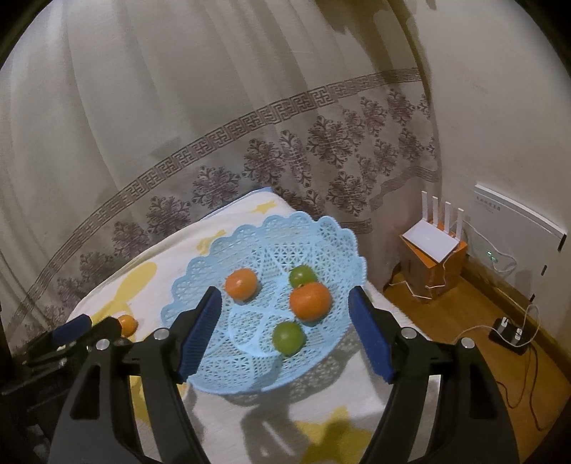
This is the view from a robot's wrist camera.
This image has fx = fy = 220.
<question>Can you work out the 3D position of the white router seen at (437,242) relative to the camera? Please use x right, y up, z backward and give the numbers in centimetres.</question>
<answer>(60.6, -3.5, -71.2)</answer>
